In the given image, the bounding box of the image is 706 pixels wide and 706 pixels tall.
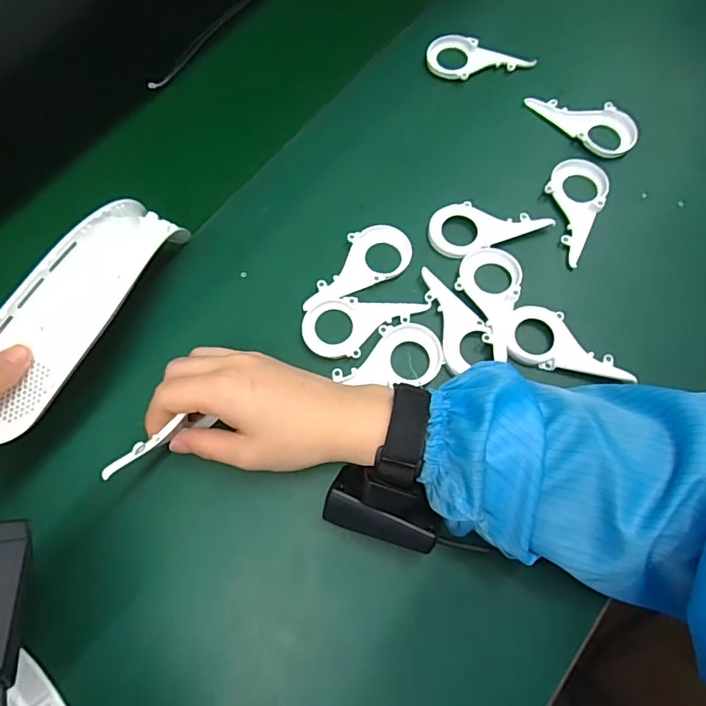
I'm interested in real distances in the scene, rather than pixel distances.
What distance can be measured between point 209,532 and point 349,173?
0.960 ft

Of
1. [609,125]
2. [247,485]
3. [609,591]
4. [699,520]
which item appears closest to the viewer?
[699,520]

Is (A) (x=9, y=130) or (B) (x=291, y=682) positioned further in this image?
(A) (x=9, y=130)

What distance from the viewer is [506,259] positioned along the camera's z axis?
1.256ft

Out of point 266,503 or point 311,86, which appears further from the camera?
point 311,86

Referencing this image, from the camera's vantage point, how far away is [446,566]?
0.318 metres

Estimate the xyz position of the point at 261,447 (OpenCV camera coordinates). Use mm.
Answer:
(-52, 54, 290)

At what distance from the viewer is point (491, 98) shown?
443 millimetres

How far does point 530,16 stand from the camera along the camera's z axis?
473 millimetres

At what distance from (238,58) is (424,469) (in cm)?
42.9

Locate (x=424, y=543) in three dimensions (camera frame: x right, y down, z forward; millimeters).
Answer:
(42, 112, 297)

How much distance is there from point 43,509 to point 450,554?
26.8 cm

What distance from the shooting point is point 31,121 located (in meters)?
1.141

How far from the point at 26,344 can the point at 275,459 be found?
6.54 inches

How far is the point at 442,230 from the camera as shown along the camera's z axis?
39.2 cm

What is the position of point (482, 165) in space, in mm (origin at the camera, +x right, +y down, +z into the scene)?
(108, -156, 418)

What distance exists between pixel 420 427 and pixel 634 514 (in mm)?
119

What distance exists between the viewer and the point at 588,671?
545mm

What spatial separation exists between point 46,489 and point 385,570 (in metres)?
0.231

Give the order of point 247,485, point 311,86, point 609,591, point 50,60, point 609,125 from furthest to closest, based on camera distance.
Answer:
point 50,60, point 311,86, point 609,125, point 247,485, point 609,591

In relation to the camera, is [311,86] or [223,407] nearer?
[223,407]

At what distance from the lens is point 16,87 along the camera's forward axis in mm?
1082

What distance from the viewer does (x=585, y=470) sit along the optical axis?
27.3 centimetres
